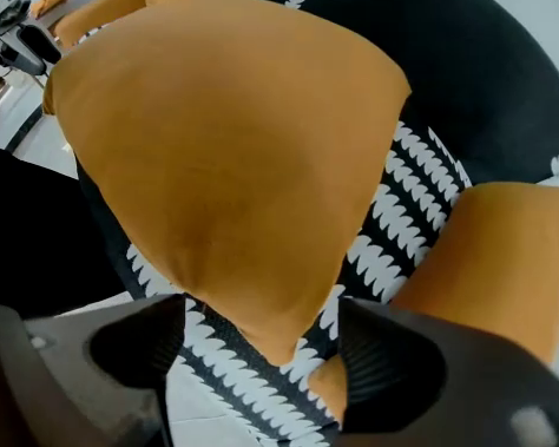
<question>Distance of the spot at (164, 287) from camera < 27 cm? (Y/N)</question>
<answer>Y</answer>
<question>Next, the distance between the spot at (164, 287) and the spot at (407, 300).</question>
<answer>26.1 cm</answer>
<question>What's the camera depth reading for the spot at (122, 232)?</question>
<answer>17.8 cm</answer>
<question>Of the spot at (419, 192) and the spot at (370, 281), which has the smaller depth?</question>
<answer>the spot at (370, 281)</answer>
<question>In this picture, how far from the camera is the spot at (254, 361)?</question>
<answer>16.7 cm</answer>
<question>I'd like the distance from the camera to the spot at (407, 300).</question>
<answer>16.4 cm</answer>
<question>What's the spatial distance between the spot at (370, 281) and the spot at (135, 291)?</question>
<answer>27.7 cm</answer>
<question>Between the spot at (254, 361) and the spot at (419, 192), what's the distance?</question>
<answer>29.1 cm</answer>
